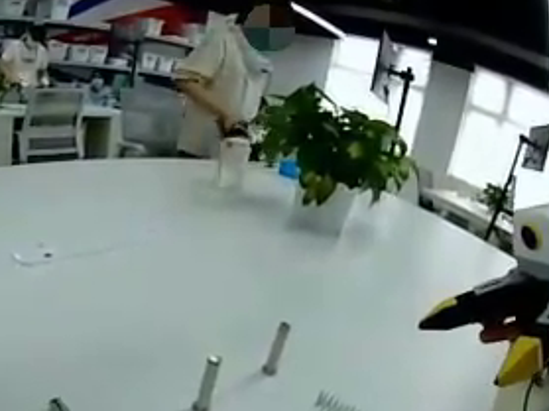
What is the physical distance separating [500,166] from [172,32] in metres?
5.055

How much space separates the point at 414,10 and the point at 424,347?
5705 millimetres

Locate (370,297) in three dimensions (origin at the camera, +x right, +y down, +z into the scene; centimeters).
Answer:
(17.1, 15.1, 70.3)

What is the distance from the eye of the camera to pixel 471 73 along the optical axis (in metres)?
5.404

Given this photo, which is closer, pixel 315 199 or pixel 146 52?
pixel 315 199

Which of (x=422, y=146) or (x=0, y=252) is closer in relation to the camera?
(x=0, y=252)

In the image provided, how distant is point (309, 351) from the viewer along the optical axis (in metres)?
0.479

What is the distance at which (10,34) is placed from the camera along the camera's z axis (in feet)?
14.842

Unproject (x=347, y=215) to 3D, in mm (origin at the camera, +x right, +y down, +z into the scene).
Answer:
(180, 18, 1030)

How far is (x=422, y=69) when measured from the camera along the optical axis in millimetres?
5851

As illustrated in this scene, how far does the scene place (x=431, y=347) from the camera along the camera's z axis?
59.2 centimetres

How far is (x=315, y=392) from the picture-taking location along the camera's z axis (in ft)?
1.317

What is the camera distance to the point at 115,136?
9.653ft

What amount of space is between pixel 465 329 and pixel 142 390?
614mm

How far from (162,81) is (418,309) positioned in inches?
222.29

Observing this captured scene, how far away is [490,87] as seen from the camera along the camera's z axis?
17.221 ft

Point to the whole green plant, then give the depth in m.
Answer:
(333,150), 0.941 m
